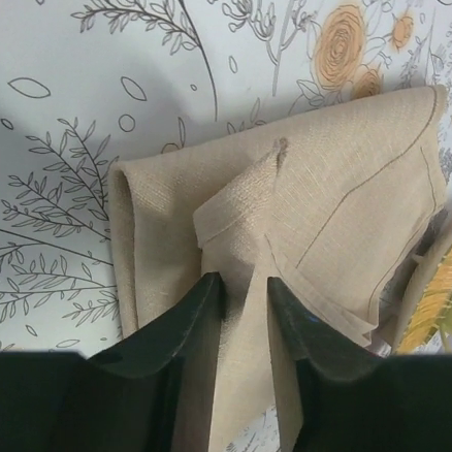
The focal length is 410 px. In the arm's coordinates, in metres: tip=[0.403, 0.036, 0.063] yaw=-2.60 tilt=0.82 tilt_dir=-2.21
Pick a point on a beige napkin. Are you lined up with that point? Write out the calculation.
Beige napkin: at (318, 199)
Going straight down, the gripper lands at: (237, 280)
Gap right in the image ≈ 0.084 m
Gap up in the image ≈ -0.008 m, ignoring height (the point only appears above the landing spot because of the viewpoint)
Image right, in the arm's axes = (cos(yaw), sin(yaw)) = (cos(-2.60), sin(-2.60)) = (-0.857, -0.516)
Image up, in the arm's axes = (-sin(yaw), cos(yaw)) = (0.516, -0.857)
Move = gap right × image right + gap up × image up = 0.084 × (-0.857, -0.516) + (-0.008) × (0.516, -0.857) = (-0.076, -0.036) m
Goal = tip + move = (0.403, 0.036) + (-0.076, -0.036) = (0.327, 0.000) m
Distance to move = √((-0.076)² + (-0.036)²) = 0.084 m
Lined up (within 0.02 m)? 0.084 ≥ 0.02, so no
